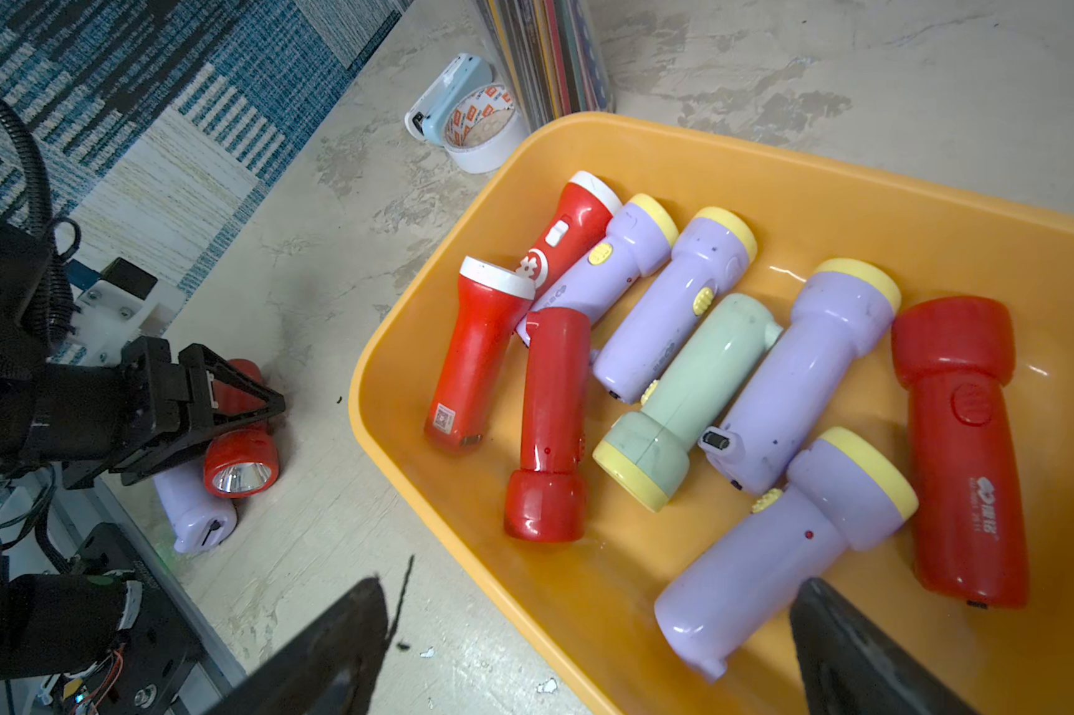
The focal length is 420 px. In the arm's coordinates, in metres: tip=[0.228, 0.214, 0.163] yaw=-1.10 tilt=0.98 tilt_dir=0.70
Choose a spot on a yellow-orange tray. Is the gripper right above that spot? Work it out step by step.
Yellow-orange tray: pixel (842, 194)
Spot straight below the gripper: (675, 607)
Error right in the image ≈ 0.105 m
Error up in the image ≈ 0.176 m
Image right, in the arm's axes = (cos(yaw), sin(yaw)) = (cos(-1.10), sin(-1.10)) = (0.454, -0.891)
Image up, in the arm's axes = (-sin(yaw), cos(yaw)) = (0.891, 0.454)
Move = error right × image right + error up × image up = 0.105 × (0.454, -0.891) + 0.176 × (0.891, 0.454) = (0.204, -0.014) m
New position = tip + move = (0.228, 0.214) + (0.204, -0.014) = (0.432, 0.200) m
Length of the move = √(0.204² + (-0.014)²) = 0.204 m
Lined up (within 0.02 m)? 0.204 ≥ 0.02, so no
